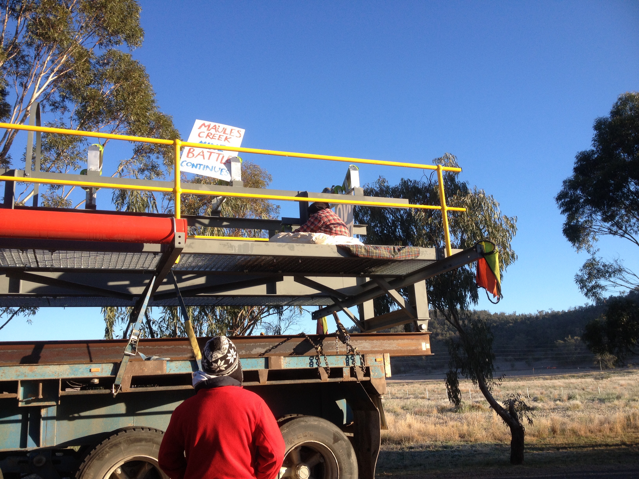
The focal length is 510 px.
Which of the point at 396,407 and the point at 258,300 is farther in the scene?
the point at 396,407

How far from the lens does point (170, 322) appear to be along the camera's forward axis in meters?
12.4

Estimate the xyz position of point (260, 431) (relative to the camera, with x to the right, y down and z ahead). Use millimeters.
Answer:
(-285, 924, 2451)

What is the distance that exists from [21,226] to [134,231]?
732 mm

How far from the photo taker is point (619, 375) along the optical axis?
4075 cm

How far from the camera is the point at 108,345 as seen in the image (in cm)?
435

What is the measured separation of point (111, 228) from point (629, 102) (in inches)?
761

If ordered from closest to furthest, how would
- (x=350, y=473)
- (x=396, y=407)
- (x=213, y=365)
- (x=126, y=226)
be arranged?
(x=213, y=365) < (x=126, y=226) < (x=350, y=473) < (x=396, y=407)

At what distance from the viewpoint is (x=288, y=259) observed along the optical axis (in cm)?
478

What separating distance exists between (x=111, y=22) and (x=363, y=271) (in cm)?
1295

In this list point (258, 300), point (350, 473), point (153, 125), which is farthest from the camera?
point (153, 125)

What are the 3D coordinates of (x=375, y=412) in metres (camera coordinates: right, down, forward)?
(0.52, 1.62, 4.77)

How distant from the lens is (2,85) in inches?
527

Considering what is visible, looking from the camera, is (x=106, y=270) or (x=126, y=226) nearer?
(x=126, y=226)

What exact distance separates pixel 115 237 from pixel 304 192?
237cm

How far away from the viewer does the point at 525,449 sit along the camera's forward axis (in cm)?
1502

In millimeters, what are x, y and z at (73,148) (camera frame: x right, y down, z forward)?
(-6654, -2460, 13781)

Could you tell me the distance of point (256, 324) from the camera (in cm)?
1404

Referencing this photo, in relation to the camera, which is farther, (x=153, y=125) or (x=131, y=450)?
(x=153, y=125)

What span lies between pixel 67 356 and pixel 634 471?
12.9 meters

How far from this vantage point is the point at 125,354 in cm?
396

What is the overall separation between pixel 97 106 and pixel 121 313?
589cm

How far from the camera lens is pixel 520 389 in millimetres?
33312
